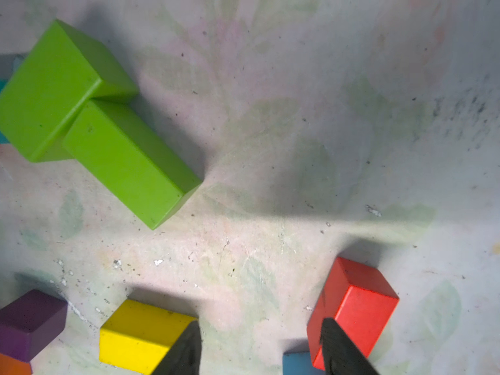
Seen from the gripper's frame, the fingertips reach the yellow brick at column 140, row 335 by moving 77 mm left, 53 mm down and 30 mm forward.
Compared with the fingertips, the red brick at column 357, row 305 sits off to the side by 57 mm right.
Only counting the approach direction, the red brick at column 357, row 305 is forward of the fingertip plane by 24 mm.
